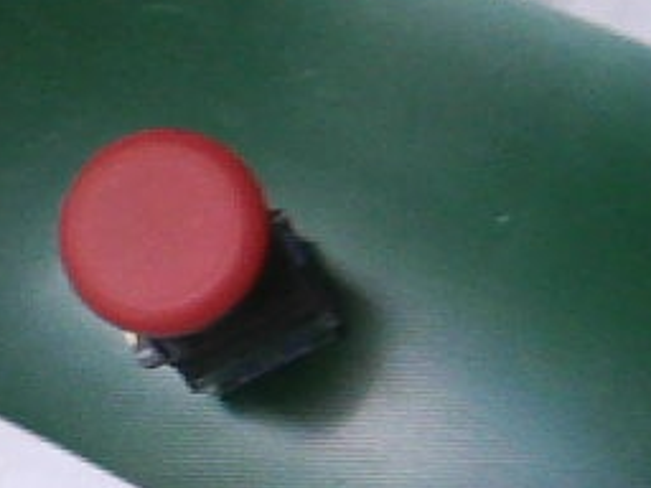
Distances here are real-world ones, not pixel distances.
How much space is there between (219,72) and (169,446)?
0.092 m

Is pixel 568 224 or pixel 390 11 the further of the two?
pixel 390 11

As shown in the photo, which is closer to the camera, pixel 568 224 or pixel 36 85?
pixel 568 224

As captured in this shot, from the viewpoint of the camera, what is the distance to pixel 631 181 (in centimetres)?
28.8

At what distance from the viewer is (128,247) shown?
0.216 meters

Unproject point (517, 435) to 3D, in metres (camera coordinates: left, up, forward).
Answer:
(-0.043, -0.043, 0.277)

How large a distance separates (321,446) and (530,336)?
54 millimetres

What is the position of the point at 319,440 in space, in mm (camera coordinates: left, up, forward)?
(2, -45, 284)

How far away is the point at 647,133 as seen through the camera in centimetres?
29.0

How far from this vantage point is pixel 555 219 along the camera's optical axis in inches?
11.35

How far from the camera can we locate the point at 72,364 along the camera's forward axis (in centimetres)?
30.0

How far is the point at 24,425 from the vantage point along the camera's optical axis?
0.977 feet

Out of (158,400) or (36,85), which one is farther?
(36,85)

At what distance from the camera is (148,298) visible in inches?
8.38

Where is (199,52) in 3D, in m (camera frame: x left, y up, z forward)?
(0.031, 0.047, 0.316)

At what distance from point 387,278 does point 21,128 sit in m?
0.100

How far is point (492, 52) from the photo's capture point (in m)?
0.302

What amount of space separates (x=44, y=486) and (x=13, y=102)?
0.114 m

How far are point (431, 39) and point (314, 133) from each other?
0.036m

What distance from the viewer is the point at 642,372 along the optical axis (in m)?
0.276
